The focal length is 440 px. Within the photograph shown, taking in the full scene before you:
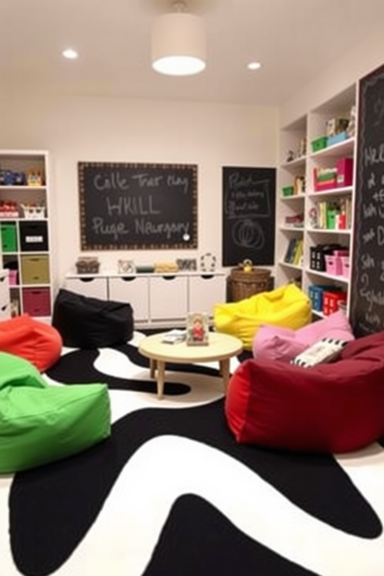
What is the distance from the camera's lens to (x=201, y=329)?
316 cm

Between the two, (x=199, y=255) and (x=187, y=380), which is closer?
(x=187, y=380)

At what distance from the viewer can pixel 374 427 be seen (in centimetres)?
238

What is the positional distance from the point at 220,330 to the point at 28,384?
6.52 feet

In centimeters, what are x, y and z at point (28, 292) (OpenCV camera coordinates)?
(-178, 5, 479)

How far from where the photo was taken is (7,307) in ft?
14.7

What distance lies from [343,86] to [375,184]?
3.39 feet

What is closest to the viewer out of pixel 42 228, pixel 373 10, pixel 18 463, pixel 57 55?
pixel 18 463

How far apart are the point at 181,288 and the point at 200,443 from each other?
2.75m

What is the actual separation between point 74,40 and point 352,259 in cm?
288

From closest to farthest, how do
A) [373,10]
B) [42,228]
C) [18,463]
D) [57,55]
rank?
[18,463], [373,10], [57,55], [42,228]

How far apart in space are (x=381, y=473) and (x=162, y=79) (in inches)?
156

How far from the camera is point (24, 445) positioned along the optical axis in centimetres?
212

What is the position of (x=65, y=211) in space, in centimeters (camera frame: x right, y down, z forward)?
(-147, -89, 509)

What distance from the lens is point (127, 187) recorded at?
5.17 meters

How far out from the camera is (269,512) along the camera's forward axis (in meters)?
1.89

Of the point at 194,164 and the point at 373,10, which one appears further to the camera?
the point at 194,164

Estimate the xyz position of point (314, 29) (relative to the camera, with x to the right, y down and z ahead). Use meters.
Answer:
(0.92, -1.94, 3.31)

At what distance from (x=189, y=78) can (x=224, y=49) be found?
76 cm

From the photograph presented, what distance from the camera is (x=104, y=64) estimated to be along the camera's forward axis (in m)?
4.02

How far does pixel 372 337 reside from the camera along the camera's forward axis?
9.34ft

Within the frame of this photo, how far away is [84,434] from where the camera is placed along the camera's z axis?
7.54 ft

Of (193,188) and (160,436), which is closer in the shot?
(160,436)
